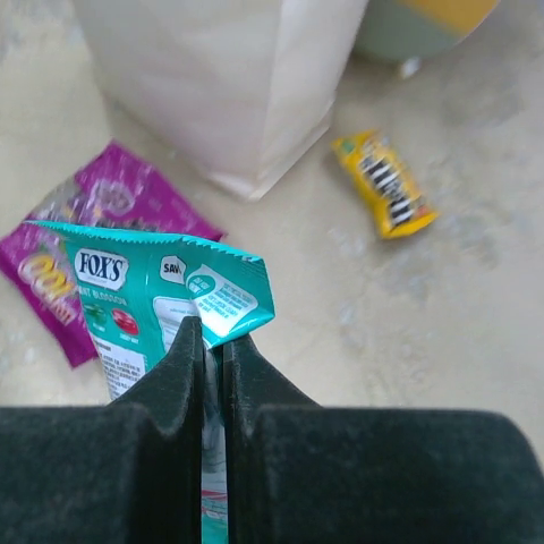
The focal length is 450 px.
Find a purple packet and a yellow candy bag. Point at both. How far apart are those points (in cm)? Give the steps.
Purple packet: at (118, 192), depth ≈ 39.7 cm
Yellow candy bag: at (385, 184), depth ≈ 43.3 cm
Offset in the image plane ≈ 25.3 cm
Depth offset = 43.3 − 39.7 = 3.6 cm
Straight-line distance = √(offset in the image plane² + depth offset²) = √(25.3² + 3.6²) = 25.6 cm
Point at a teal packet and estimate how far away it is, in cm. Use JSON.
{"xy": [141, 280], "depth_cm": 16.3}
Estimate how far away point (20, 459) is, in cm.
3.2
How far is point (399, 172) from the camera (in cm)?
43.5
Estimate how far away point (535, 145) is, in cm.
48.3
